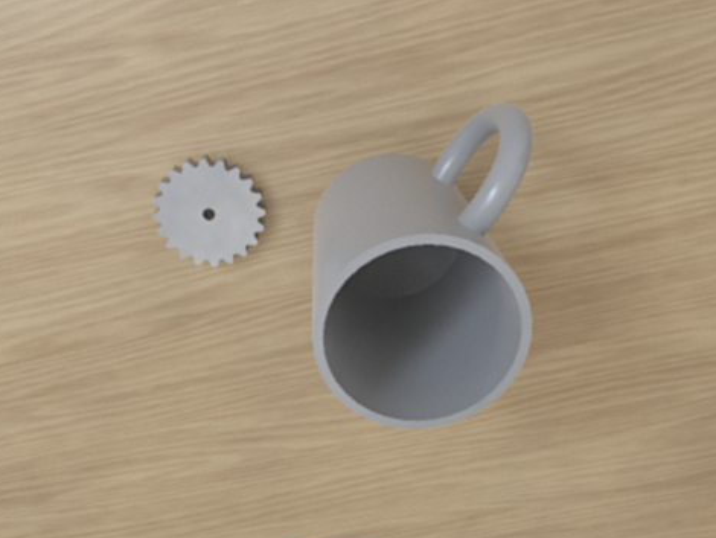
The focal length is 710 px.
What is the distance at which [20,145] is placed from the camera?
279 mm

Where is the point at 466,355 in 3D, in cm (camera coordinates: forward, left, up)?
(24.8, -3.8, -3.0)

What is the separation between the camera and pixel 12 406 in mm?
325

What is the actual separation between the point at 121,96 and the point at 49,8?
1.55 inches

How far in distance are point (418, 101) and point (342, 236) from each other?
84mm

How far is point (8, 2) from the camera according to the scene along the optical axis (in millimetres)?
259

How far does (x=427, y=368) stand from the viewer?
25.3 cm

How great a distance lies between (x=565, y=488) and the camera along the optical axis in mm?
361

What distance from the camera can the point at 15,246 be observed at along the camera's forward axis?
29.5cm

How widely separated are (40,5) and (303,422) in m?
0.209

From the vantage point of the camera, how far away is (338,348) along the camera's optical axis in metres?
0.242

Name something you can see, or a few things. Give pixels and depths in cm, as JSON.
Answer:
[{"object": "mug", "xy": [421, 301], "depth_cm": 30.1}, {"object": "gear", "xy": [218, 195], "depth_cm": 28.4}]

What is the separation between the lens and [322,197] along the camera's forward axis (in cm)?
29.2

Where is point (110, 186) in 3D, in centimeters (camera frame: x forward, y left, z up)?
(28.8, 10.2, 3.4)
